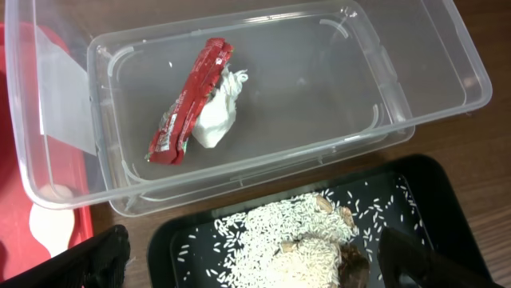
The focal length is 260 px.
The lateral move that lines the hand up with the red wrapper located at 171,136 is 6.8 centimeters left.
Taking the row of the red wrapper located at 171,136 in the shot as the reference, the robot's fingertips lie below it.
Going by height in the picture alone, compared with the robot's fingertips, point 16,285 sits lower.
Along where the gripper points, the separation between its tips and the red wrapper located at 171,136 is 12.5 centimeters.
